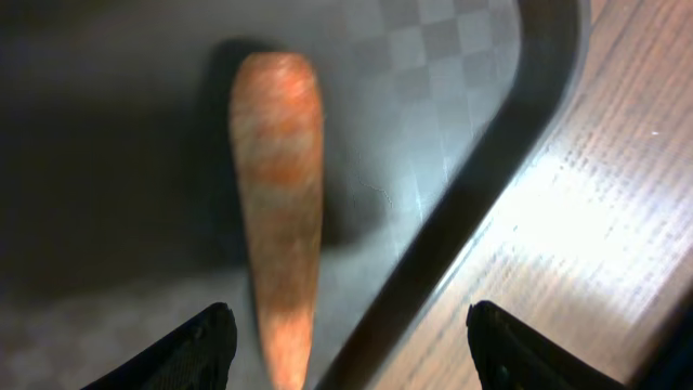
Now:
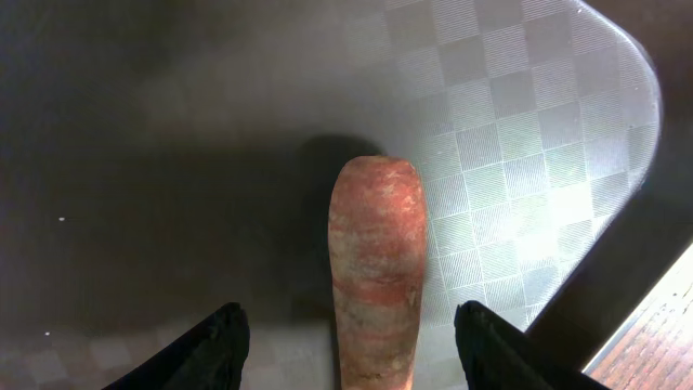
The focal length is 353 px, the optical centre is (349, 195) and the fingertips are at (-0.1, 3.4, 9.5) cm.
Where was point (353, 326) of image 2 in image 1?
[257, 211]
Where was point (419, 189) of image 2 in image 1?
[312, 79]
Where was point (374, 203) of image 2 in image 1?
[267, 85]
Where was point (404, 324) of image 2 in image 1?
[302, 206]
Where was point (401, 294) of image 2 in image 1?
[298, 174]
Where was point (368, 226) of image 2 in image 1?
[264, 107]
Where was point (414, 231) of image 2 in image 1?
[305, 115]
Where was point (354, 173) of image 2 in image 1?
[250, 63]
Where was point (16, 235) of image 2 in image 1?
out of view
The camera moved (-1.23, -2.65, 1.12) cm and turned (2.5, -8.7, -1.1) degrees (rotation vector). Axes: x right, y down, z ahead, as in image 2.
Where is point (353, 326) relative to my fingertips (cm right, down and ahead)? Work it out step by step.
In image 1: (257, 211)
Lens distortion: small
With the camera's turn undone = (257, 211) rotated by (-2.5, 8.7, 1.1) degrees = (312, 225)
Parallax in y = 225 - 326 = -101 px
Pixels from centre = 225 - 195 = 30 px
Depth = (focal length × move down - pixels from centre × move ahead) / parallax = (353 × (-2.65) - 30 × 1.12) / (-101) = (-935.45 - 33.6) / (-101) = -969.05 / (-101) = 9.6 cm
Right of the camera = (x - centre x) × depth / focal length = (353 - 349) × 9.6 / 353 = 0.1 cm
Down from the camera = (y - centre y) × depth / focal length = (326 - 195) × 9.6 / 353 = 3.6 cm
Offset = (right, down, depth) - fingertips = (0.1, 3.6, 9.6) - (-0.1, 3.4, 9.5) = (0.2, 0.2, 0.1) cm
Between the fingers? yes
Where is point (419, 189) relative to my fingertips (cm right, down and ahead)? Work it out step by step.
In image 1: (312, 79)
Lens distortion: small
With the camera's turn undone = (312, 79) rotated by (-2.5, 8.7, 1.1) degrees = (368, 96)
Parallax in y = 96 - 189 = -93 px
Pixels from centre = 96 - 195 = -99 px
Depth = (focal length × move down - pixels from centre × move ahead) / parallax = (353 × (-2.65) - (-99) × 1.12) / (-93) = (-935.45 - (-110.88)) / (-93) = -824.57 / (-93) = 8.9 cm
Right of the camera = (x - centre x) × depth / focal length = (419 - 349) × 8.9 / 353 = 1.8 cm
Down from the camera = (y - centre y) × depth / focal length = (189 - 195) × 8.9 / 353 = -0.2 cm
Offset = (right, down, depth) - fingertips = (1.8, -0.2, 8.9) - (-0.1, 3.4, 9.5) = (1.9, -3.6, -0.6) cm
Between the fingers? no
